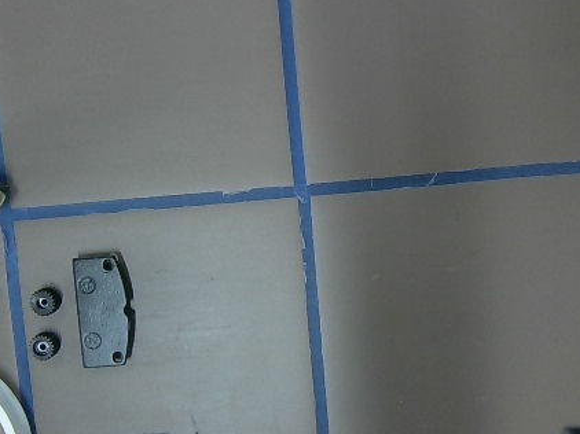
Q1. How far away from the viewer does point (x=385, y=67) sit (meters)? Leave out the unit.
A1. 0.495

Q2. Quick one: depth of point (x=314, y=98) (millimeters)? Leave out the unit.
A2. 500

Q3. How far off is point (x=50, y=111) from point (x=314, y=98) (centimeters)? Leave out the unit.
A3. 21.0

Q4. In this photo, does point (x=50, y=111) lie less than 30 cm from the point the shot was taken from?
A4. no

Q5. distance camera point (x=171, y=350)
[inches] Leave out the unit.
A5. 20.6

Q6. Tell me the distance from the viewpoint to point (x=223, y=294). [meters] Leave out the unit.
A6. 0.516

